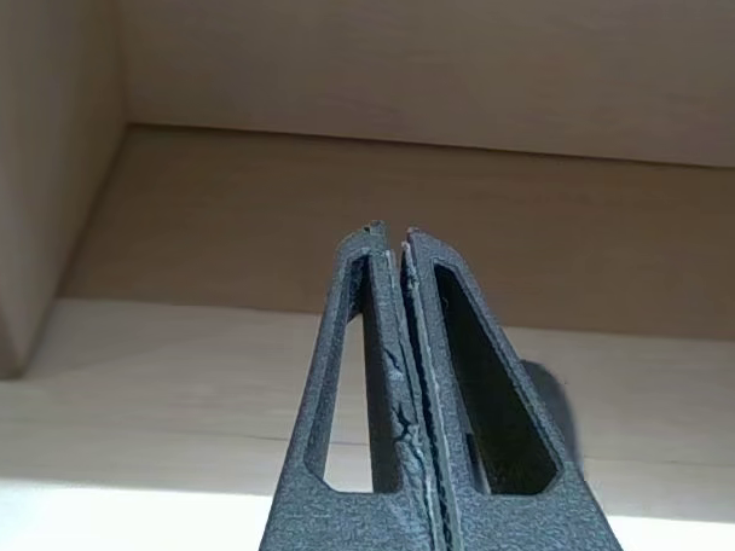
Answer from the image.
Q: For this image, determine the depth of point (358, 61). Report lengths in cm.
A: about 117.4 cm
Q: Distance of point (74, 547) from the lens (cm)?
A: about 74.7 cm
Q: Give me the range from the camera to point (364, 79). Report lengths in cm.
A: about 119.6 cm
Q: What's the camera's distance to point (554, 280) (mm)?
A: about 1070 mm
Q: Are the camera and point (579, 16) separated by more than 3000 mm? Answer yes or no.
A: no
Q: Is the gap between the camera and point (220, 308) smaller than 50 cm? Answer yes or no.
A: no
